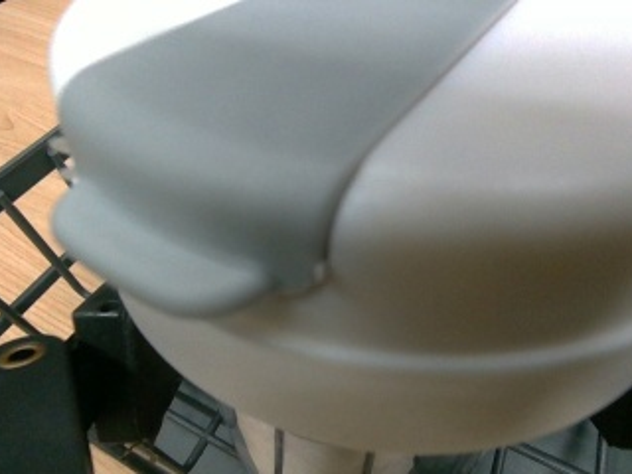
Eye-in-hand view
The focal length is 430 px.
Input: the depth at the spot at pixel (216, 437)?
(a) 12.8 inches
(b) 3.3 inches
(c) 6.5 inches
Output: c
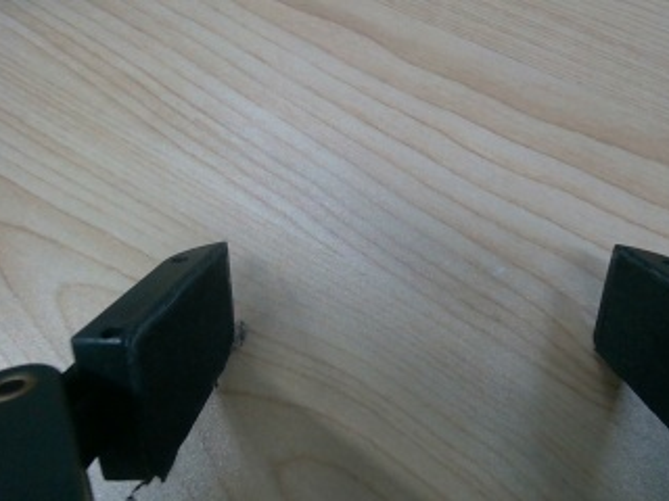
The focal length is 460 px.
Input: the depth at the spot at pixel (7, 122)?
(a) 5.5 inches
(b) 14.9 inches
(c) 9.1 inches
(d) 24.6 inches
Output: a
